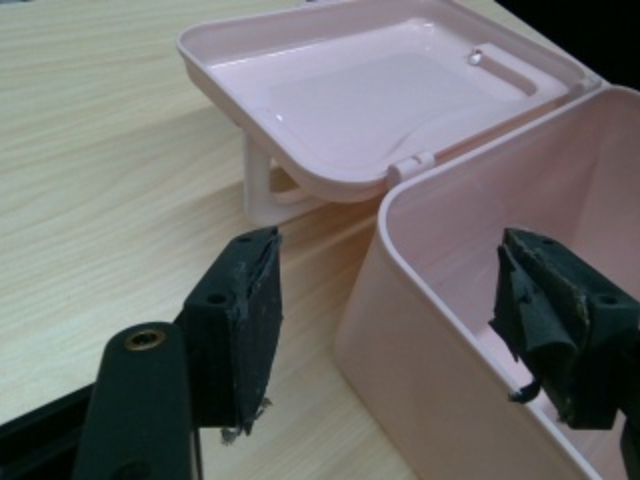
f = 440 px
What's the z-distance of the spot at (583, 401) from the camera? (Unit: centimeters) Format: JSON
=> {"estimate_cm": 7.3}
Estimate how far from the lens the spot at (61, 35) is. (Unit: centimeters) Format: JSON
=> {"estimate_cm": 39.3}
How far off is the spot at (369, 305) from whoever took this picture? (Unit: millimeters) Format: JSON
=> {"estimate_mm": 186}
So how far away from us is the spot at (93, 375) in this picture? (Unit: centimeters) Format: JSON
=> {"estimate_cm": 23.6}
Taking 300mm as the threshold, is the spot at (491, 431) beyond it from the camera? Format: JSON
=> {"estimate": false}
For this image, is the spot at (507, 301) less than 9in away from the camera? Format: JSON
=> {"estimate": true}
